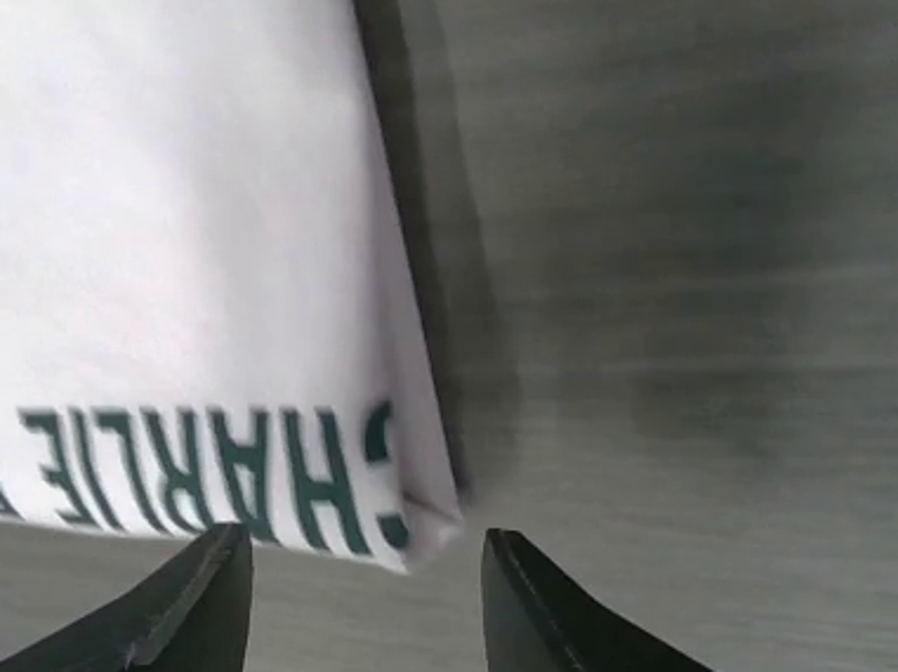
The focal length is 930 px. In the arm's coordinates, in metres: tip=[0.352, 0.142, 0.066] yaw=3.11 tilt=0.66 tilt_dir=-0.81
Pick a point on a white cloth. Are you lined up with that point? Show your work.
White cloth: pixel (5, 185)
Going straight down, the gripper lands at: (451, 462)
Error right in the image ~ -0.088 m
Error up in the image ~ 0.048 m
Image right, in the arm's axes = (cos(yaw), sin(yaw)) = (cos(3.11), sin(3.11)) = (-1.000, 0.032)
Image up, in the arm's axes = (-sin(yaw), cos(yaw)) = (-0.032, -1.000)
Move = error right * image right + error up * image up = -0.088 * (-1.000, 0.032) + 0.048 * (-0.032, -1.000) = (0.086, -0.051) m
Goal = tip + move = (0.352, 0.142) + (0.086, -0.051) = (0.438, 0.091) m
Distance to move = sqrt(0.086**2 + (-0.051)**2) = 0.100 m
Lined up (within 0.02 m)? 0.100 >= 0.02, so no
